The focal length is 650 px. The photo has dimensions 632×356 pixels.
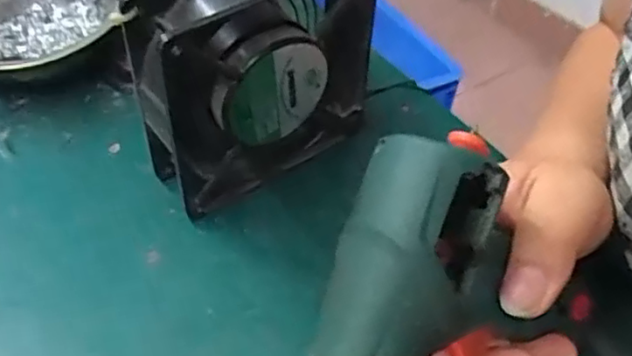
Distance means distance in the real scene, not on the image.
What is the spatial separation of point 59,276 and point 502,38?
5.717ft

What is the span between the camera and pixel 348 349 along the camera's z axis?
186 millimetres

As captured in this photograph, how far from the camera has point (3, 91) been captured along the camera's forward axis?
0.410 metres

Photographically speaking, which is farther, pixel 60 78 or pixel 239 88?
pixel 60 78

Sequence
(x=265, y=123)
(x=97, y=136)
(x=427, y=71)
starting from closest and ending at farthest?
(x=265, y=123) < (x=97, y=136) < (x=427, y=71)

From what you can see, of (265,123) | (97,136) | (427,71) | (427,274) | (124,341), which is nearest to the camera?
(427,274)

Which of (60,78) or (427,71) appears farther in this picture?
(427,71)

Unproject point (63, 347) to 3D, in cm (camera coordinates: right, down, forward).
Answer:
(-11.6, 7.8, 29.6)

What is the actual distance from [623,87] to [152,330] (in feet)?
0.753

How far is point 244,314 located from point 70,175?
140mm

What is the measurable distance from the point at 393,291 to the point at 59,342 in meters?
0.185

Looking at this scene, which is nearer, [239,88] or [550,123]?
[239,88]

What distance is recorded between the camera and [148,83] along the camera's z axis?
0.300 m

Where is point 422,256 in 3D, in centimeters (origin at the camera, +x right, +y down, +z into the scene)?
(3.0, 2.2, 18.8)

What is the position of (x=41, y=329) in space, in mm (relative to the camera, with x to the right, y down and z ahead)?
(-130, 71, 304)

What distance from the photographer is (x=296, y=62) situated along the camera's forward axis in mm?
310

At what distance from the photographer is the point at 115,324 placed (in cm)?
30.2

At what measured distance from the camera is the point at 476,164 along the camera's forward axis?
0.643ft

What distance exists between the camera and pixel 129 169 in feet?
1.216

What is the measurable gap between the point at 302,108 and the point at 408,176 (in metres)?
0.153

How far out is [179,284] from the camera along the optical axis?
1.033 ft

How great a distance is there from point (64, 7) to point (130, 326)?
27.1cm

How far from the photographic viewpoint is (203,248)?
0.329 metres
